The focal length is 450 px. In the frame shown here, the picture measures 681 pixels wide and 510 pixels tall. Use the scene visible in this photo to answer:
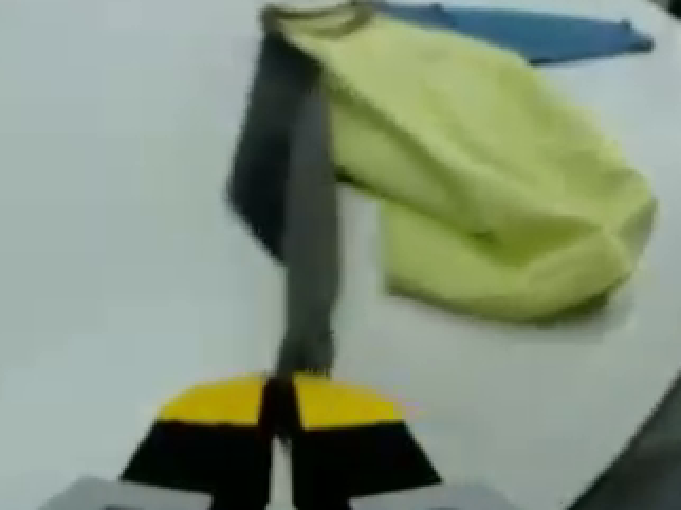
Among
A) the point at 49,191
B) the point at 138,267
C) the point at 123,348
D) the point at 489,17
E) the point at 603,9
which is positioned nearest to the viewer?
the point at 123,348

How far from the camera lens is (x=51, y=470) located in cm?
18.9

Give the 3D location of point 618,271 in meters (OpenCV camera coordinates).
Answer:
(0.179, 0.017, 0.249)

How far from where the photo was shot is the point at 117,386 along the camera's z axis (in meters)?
0.23

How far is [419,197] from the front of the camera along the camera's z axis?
301mm

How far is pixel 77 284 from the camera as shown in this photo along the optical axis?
25.7 centimetres

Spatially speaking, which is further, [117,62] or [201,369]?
[117,62]

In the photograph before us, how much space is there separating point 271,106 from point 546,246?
24.3cm

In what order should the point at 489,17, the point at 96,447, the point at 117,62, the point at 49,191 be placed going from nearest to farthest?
the point at 96,447, the point at 49,191, the point at 117,62, the point at 489,17

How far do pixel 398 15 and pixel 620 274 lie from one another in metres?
0.39

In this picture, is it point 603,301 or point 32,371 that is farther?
point 603,301

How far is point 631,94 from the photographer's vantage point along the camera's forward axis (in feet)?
1.40

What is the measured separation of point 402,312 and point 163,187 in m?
0.19

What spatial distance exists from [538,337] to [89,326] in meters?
0.27

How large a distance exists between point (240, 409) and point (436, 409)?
16.7cm

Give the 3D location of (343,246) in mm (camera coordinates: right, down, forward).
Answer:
(2, -5, 291)

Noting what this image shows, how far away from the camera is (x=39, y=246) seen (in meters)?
0.27

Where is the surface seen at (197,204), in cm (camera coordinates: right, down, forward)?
(-10.0, -3.5, 30.3)

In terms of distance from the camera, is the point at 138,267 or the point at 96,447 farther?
the point at 138,267

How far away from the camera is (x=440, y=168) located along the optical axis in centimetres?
29.9

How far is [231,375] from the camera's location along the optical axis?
237 millimetres

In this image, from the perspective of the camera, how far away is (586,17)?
0.53m

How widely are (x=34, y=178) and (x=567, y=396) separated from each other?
0.42 meters
